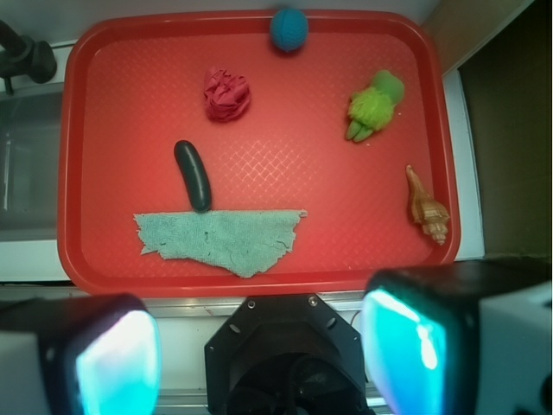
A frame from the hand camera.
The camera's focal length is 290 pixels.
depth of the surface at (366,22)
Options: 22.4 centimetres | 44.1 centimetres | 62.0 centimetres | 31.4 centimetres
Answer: 31.4 centimetres
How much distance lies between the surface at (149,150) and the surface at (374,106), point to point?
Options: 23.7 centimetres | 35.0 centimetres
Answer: 23.7 centimetres
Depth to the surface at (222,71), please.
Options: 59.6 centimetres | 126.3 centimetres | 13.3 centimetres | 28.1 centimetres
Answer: 28.1 centimetres
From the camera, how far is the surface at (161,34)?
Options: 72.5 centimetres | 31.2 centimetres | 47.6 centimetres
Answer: 31.2 centimetres
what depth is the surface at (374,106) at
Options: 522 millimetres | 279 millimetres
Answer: 279 millimetres
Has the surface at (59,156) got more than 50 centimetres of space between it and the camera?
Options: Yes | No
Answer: No
